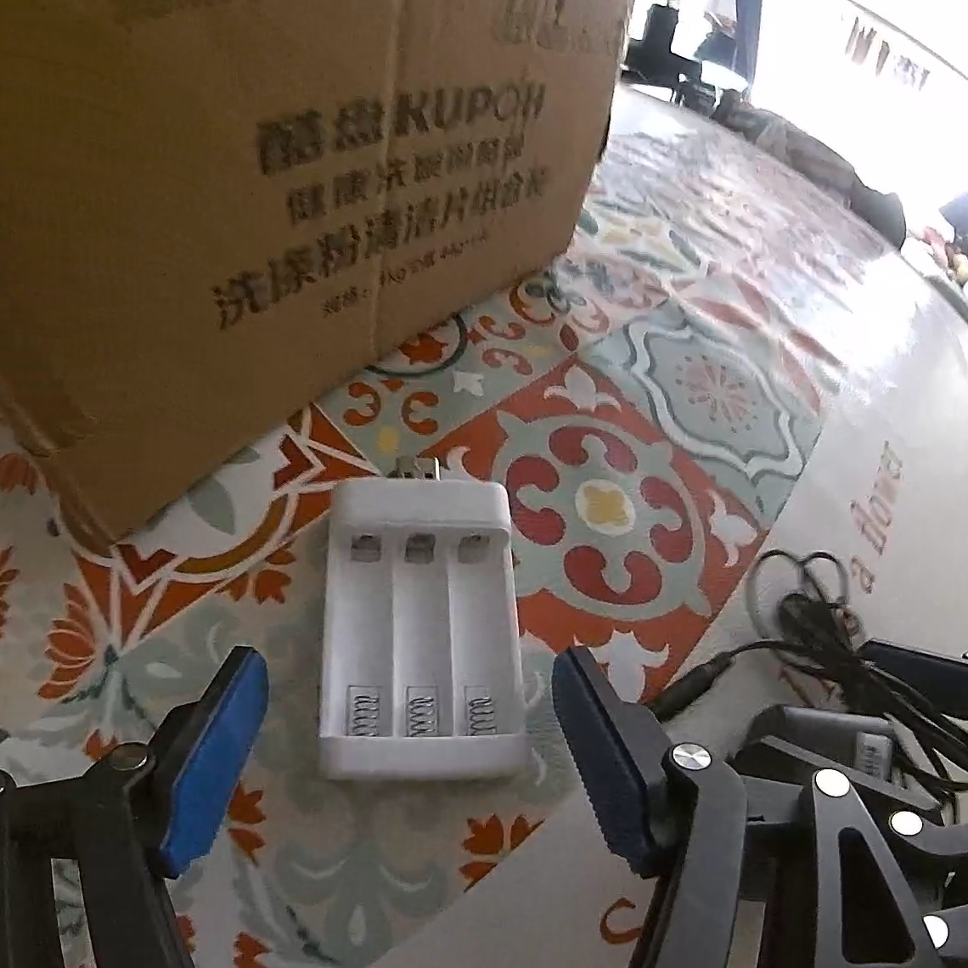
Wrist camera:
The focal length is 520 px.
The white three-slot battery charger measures 4.7 cm across.
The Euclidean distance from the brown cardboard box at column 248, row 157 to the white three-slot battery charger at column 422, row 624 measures 11.1 cm.
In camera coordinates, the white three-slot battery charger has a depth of 12.5 cm.
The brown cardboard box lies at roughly 8.0 cm from the camera.
